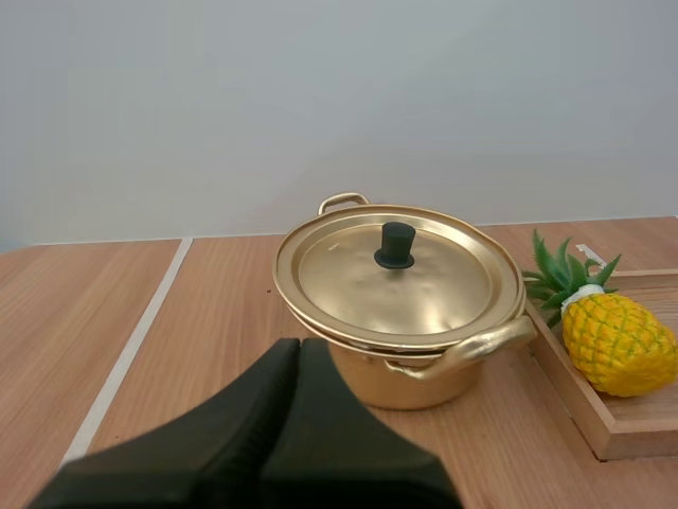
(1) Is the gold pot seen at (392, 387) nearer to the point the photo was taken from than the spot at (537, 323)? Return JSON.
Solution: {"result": true}
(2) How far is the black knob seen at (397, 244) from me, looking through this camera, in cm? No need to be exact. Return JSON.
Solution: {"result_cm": 27}
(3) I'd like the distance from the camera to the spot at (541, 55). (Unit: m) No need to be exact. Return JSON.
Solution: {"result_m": 0.41}
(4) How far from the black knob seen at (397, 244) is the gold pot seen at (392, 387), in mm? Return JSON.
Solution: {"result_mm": 91}
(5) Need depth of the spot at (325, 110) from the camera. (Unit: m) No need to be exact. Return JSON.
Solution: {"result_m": 0.43}
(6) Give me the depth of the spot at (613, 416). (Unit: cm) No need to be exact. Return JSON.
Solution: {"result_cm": 26}
